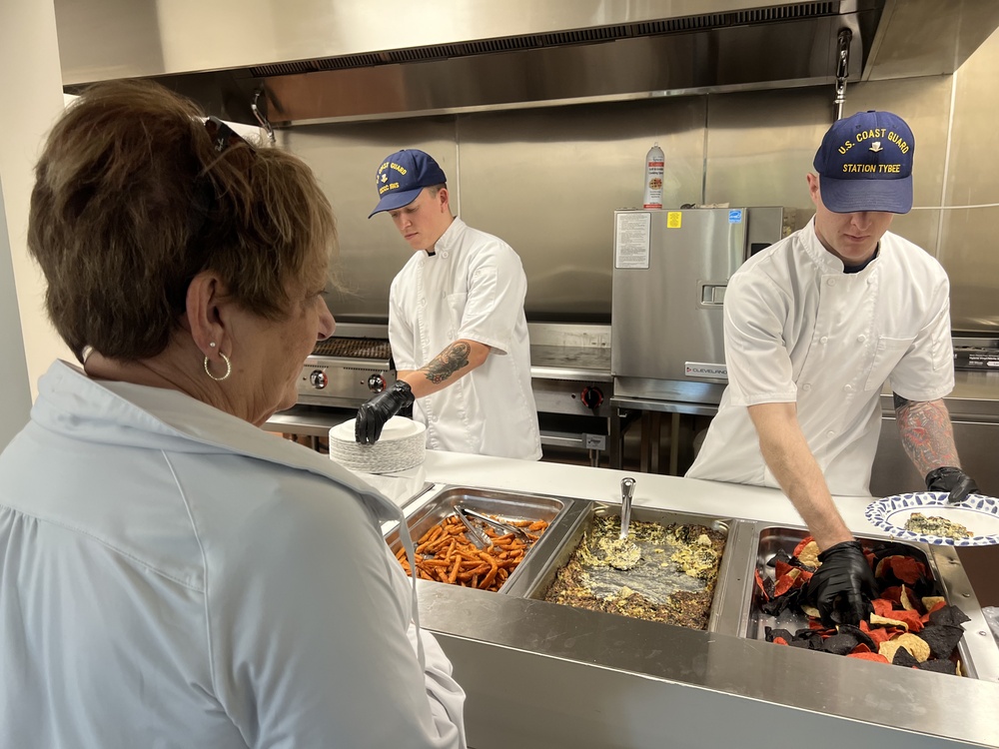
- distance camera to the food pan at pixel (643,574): 1.68 m
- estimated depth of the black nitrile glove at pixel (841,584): 1.51 m
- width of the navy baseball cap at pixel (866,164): 0.20 m
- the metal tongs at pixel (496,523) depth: 1.91 m
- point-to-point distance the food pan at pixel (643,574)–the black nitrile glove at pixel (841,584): 0.35 m
